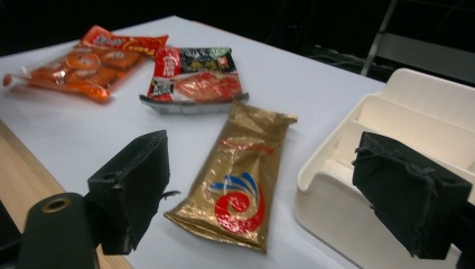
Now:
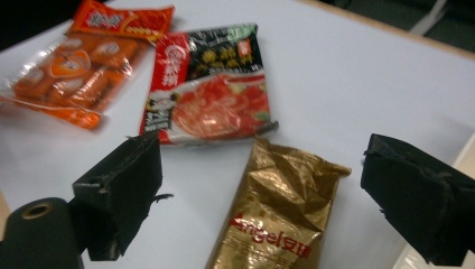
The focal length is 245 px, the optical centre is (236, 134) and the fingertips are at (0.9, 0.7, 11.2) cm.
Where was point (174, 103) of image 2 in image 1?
[173, 82]
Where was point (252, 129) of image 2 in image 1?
[231, 96]
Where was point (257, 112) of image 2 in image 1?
[234, 89]
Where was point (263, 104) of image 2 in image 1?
[238, 87]
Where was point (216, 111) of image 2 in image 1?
[206, 85]
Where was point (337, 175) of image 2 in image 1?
[288, 122]
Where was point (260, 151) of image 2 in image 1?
[237, 110]
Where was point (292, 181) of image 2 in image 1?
[259, 125]
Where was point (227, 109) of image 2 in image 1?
[214, 85]
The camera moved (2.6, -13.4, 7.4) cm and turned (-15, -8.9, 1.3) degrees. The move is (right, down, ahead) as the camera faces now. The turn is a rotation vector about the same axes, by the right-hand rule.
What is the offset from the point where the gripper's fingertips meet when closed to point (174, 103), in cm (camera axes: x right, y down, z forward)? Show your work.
In image 1: (173, 82)
Lens distortion: small
Without the rotation = (173, 82) rotated by (15, 8.9, -1.3) degrees = (207, 13)
Disparity in y = 13 - 103 = -90 px
Pixels from centre = 13 - 134 = -121 px
Depth = (focal length · move down - pixels from centre · move ahead) / disparity = (245 · (-13.4) - (-121) · 7.4) / (-90) = (-3283 - (-895.4)) / (-90) = -2387.6 / (-90) = 26.5 cm
Right of the camera = (x - centre x) · depth / focal length = (174 - 236) · 26.5 / 245 = -6.7 cm
Down from the camera = (y - centre y) · depth / focal length = (103 - 134) · 26.5 / 245 = -3.4 cm
From the fingertips = (right, down, depth) - fingertips = (-6.7, -3.4, 26.5) - (0.9, 0.7, 11.2) = (-7.6, -4.1, 15.3) cm
If I closed now, would that point be between the fingertips? no
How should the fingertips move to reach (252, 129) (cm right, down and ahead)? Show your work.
In image 1: (231, 96)
Lens distortion: small
Without the rotation = (231, 96) rotated by (15, 8.9, -1.3) degrees = (269, 25)
Disparity in y = 25 - 129 = -104 px
Pixels from centre = 25 - 134 = -109 px
Depth = (focal length · move down - pixels from centre · move ahead) / disparity = (245 · (-13.4) - (-109) · 7.4) / (-104) = (-3283 - (-806.6)) / (-104) = -2476.4 / (-104) = 23.8 cm
Right of the camera = (x - centre x) · depth / focal length = (252 - 236) · 23.8 / 245 = 1.6 cm
Down from the camera = (y - centre y) · depth / focal length = (129 - 134) · 23.8 / 245 = -0.5 cm
From the fingertips = (right, down, depth) - fingertips = (1.6, -0.5, 23.8) - (0.9, 0.7, 11.2) = (0.7, -1.2, 12.6) cm
If I closed now, would that point be between the fingertips? no
